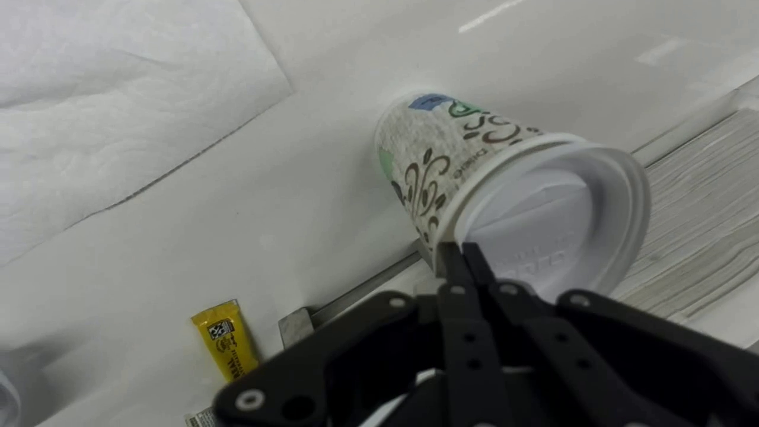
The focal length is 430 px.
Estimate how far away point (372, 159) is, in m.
0.275
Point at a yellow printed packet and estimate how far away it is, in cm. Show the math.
Location: (225, 341)
Edges: (209, 350), (246, 330)
Apparent span = sqrt((246 - 209)^2 + (350 - 330)^2) = 42 px
Actual span: about 2.8 cm
Depth = focal length * actual span / apparent span = 430 * 2.8 / 42 = 28.7 cm
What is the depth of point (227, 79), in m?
0.218
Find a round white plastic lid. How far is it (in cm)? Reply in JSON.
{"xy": [533, 228], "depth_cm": 18.2}
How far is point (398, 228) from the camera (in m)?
0.313
